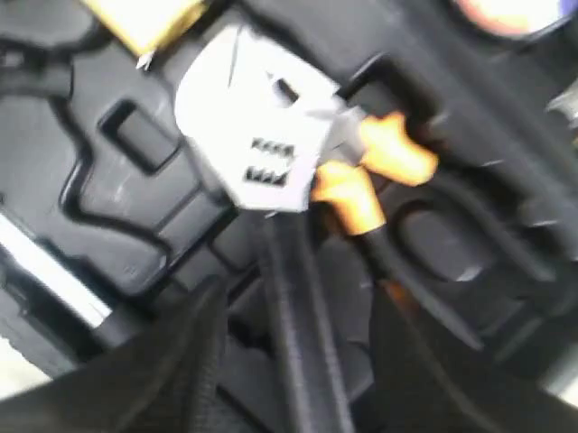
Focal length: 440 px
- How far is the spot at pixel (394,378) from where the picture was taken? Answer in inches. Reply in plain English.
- In camera coordinates, the spot at pixel (394,378) has a depth of 3.8 in.
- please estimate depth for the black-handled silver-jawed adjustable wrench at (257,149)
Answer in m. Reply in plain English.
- The black-handled silver-jawed adjustable wrench at (257,149) appears at a camera distance of 0.157 m.
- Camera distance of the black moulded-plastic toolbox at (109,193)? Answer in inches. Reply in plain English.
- The black moulded-plastic toolbox at (109,193) lies at roughly 6.6 in from the camera.
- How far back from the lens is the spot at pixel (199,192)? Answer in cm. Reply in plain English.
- From the viewpoint of this photo, the spot at pixel (199,192) is 16.8 cm away.
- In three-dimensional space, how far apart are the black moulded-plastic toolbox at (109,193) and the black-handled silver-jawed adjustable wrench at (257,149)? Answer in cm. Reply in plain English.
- As the crow flies, the black moulded-plastic toolbox at (109,193) to the black-handled silver-jawed adjustable wrench at (257,149) is 5.9 cm.
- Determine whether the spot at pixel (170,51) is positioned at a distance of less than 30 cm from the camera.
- yep
